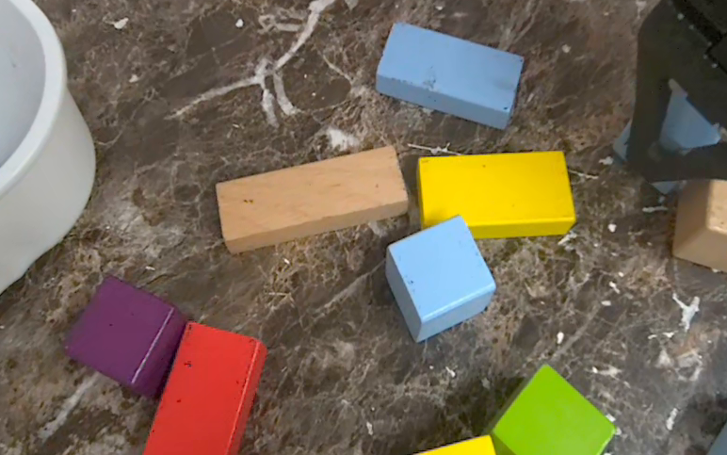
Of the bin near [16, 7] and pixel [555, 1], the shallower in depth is the bin near [16, 7].
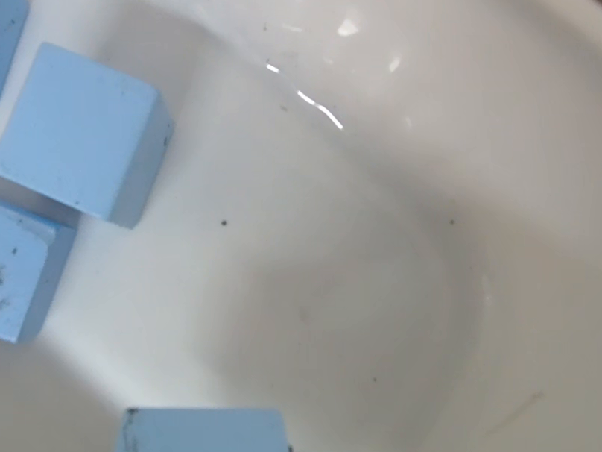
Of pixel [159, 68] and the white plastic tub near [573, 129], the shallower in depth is the white plastic tub near [573, 129].
